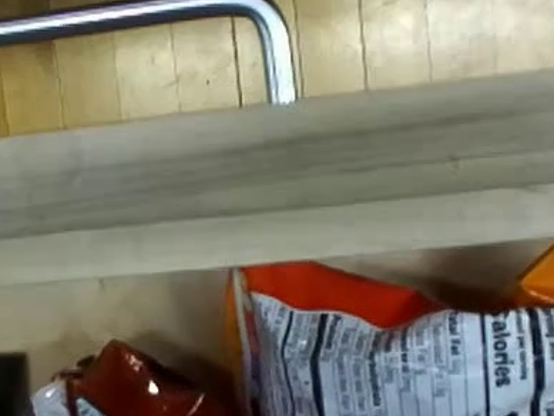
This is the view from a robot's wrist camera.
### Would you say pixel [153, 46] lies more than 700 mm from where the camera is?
Yes.

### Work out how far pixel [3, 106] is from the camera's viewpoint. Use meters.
1.008 m.

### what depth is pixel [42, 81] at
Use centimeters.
100.6 cm.

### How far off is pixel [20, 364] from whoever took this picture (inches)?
5.7 in.

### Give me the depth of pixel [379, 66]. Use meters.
0.993 m.

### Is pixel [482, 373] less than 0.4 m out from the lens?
Yes.

